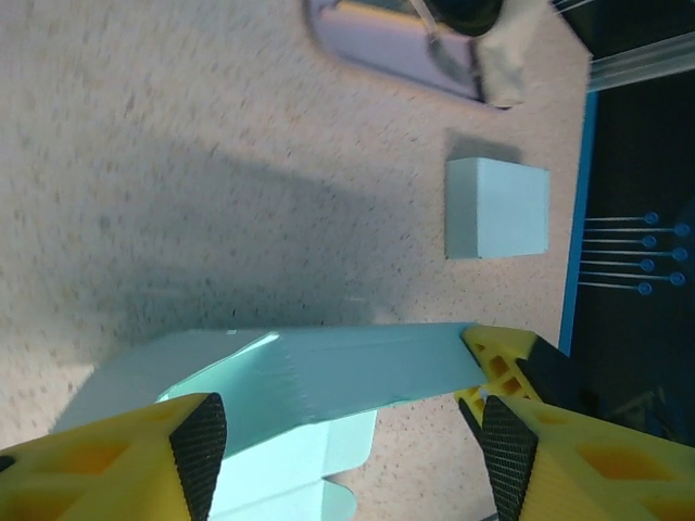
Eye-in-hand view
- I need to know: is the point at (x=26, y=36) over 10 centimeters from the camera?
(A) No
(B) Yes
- B
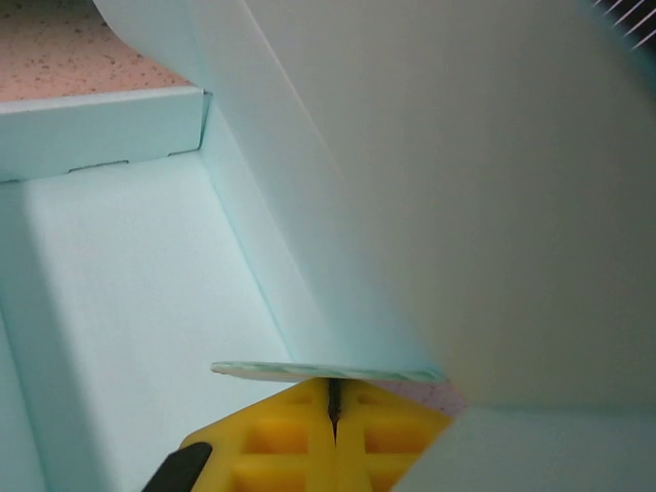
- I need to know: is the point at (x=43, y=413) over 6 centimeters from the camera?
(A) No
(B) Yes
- B
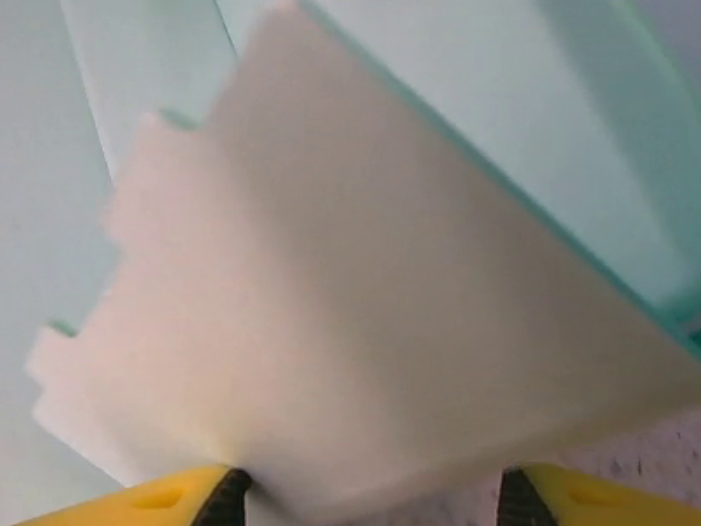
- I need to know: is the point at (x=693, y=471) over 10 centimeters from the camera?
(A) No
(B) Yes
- B
